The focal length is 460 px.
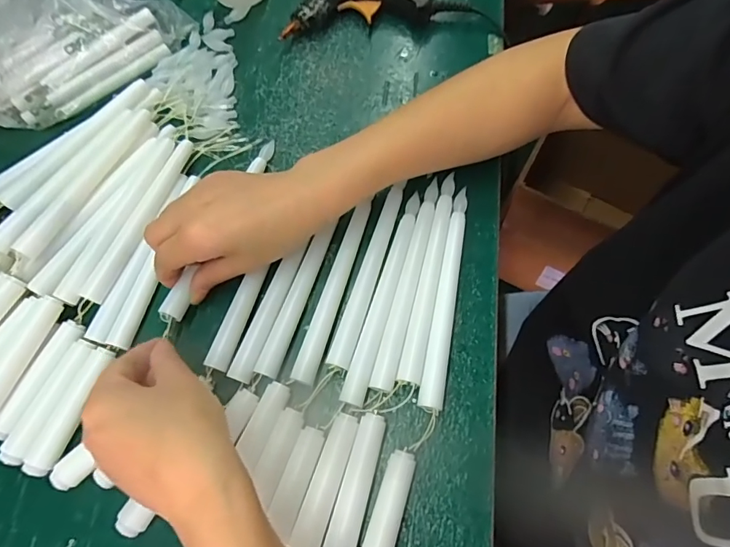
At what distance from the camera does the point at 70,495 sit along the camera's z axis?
0.306 m

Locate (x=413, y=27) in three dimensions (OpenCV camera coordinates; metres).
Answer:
(0.047, -0.237, 0.438)

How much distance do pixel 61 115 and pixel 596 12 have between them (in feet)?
3.603

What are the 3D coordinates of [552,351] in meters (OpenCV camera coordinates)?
(0.191, 0.079, 0.461)

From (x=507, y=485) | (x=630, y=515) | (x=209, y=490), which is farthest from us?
(x=507, y=485)

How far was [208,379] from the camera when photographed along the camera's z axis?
32.4 centimetres

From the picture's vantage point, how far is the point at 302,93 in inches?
16.55

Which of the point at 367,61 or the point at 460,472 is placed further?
the point at 367,61

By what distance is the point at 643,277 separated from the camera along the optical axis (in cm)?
33.5

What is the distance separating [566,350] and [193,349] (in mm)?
342

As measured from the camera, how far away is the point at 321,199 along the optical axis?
0.305m

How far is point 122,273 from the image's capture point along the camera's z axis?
0.347m

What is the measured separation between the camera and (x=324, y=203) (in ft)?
1.011

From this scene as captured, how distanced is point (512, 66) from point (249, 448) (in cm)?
30.1

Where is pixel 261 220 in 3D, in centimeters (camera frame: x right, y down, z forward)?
(-6.8, -3.5, 29.9)

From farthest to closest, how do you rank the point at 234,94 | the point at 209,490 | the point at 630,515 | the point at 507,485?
1. the point at 507,485
2. the point at 234,94
3. the point at 630,515
4. the point at 209,490

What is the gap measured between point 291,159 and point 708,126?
29.2cm

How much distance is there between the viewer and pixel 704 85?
242mm

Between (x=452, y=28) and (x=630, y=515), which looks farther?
(x=452, y=28)

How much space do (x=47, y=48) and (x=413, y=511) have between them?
1.578 feet

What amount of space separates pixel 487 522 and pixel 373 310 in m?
0.157

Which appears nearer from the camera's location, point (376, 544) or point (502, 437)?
point (376, 544)

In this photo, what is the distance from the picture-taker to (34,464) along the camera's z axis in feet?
0.994
